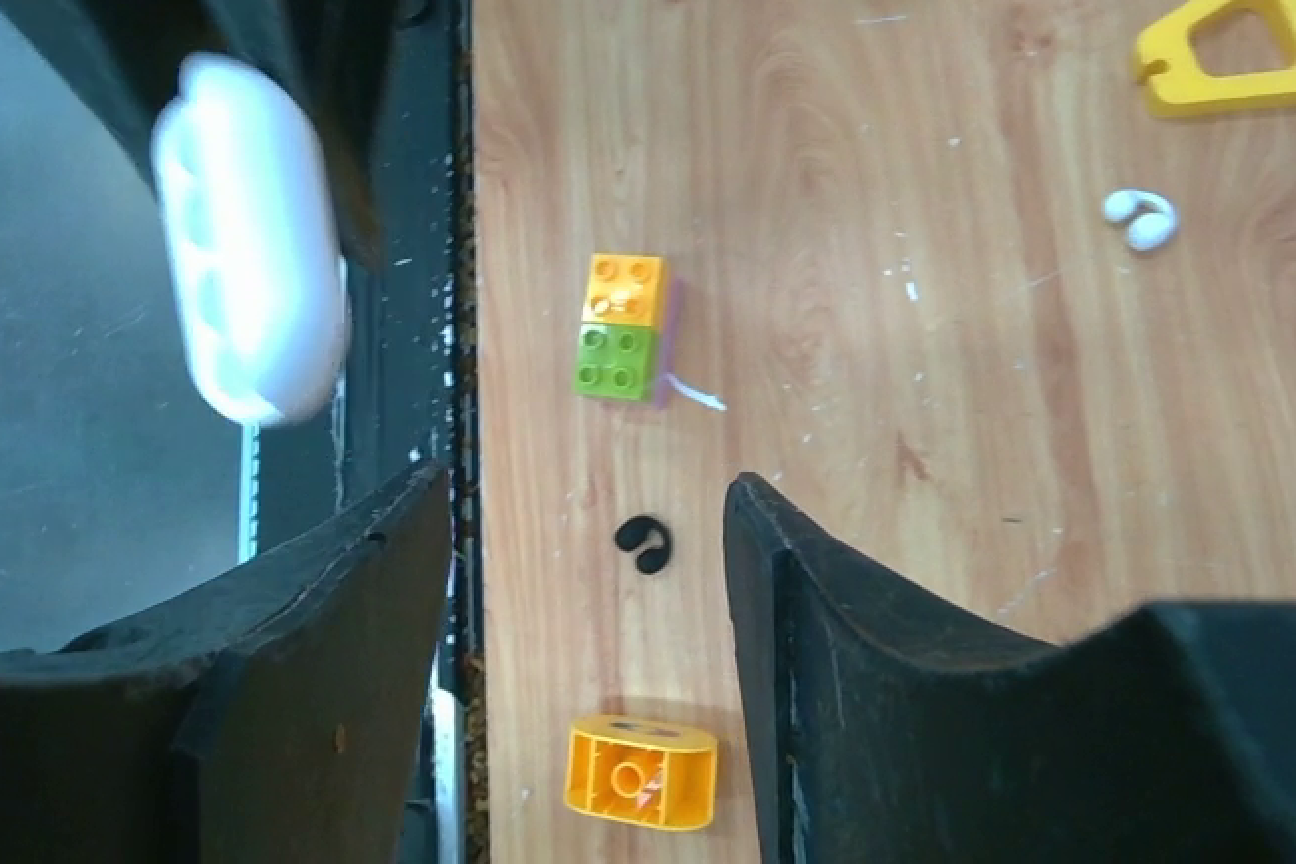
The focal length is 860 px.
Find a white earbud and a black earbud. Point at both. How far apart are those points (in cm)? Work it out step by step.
White earbud: pixel (1151, 227), depth ≈ 33.9 cm
Black earbud: pixel (642, 534), depth ≈ 38.9 cm
Gap across the image ≈ 24.1 cm
Depth gap = 38.9 − 33.9 = 5.0 cm
Straight-line distance = √(gap across the image² + depth gap²) = √(24.1² + 5.0²) = 24.6 cm
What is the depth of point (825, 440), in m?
0.377
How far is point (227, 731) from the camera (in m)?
0.067
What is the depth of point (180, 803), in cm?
6.1
